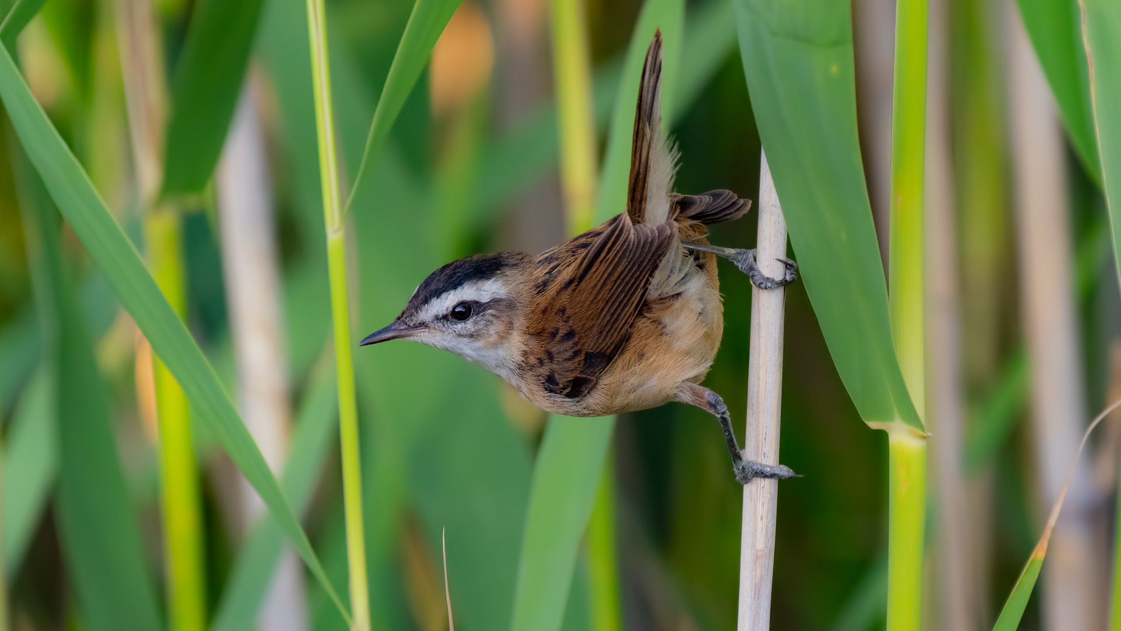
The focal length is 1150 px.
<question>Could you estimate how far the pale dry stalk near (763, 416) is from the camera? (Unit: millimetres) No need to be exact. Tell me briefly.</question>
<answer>254 mm.</answer>
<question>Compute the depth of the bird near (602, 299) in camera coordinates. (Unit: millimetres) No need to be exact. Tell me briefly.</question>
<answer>About 289 mm from the camera.</answer>
